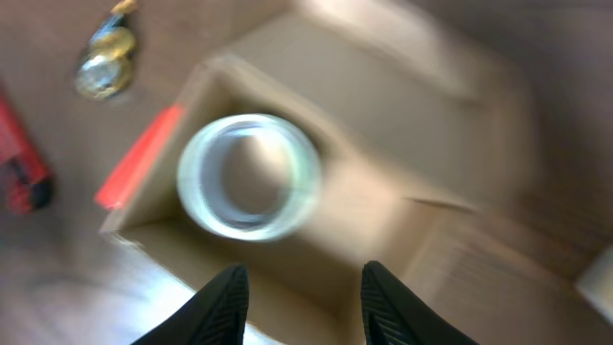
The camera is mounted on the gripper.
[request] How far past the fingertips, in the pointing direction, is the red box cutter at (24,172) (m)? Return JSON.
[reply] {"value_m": 0.188}
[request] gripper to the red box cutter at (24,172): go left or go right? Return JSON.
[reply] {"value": "left"}
